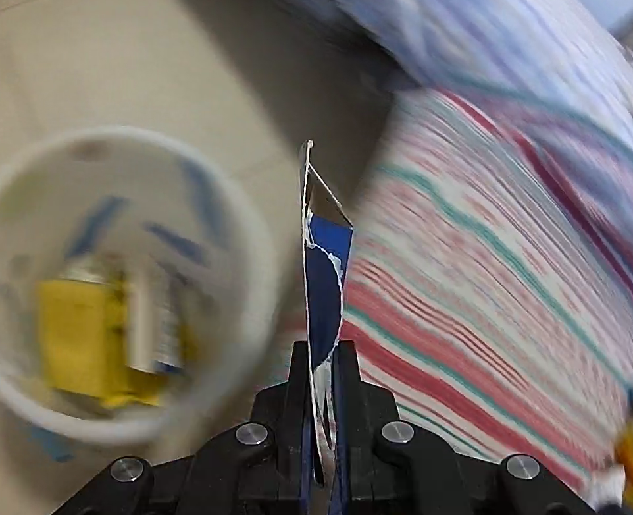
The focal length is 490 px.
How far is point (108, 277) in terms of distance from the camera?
1.044 feet

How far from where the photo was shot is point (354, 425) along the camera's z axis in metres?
0.079

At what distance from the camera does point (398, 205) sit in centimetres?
32.2

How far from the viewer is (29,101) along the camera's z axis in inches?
21.06

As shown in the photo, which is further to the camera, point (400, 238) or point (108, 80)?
point (108, 80)

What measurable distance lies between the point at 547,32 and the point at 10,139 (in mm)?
816

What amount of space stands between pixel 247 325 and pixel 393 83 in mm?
838

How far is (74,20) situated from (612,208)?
3.161ft

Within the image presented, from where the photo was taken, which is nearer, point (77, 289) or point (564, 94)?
point (77, 289)

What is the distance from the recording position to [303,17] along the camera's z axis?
0.889m

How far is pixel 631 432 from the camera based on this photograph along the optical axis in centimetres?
34.0

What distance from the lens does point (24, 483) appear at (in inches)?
12.50

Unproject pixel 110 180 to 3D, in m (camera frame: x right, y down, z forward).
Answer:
(-0.153, -0.057, 0.280)

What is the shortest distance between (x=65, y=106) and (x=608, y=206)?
0.805m

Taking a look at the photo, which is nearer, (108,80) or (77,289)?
(77,289)

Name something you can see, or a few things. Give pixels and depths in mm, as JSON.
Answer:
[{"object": "yellow sponge", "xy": [75, 340], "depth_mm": 276}, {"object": "torn blue carton", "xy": [323, 280], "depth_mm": 98}]

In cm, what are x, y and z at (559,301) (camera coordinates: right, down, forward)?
(24.4, 4.5, 36.6)

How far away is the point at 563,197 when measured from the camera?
0.445 meters
